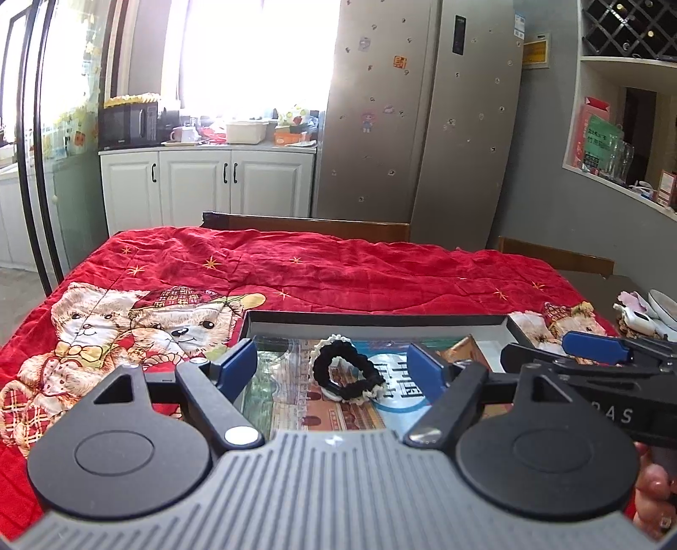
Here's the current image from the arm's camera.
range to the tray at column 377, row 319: 34 centimetres
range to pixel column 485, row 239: 153 centimetres
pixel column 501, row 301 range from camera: 46 centimetres
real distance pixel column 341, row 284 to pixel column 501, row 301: 26 centimetres
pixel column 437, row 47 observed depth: 108 centimetres
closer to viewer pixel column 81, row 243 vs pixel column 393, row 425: pixel column 393, row 425
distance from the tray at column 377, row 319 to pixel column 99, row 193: 217 centimetres
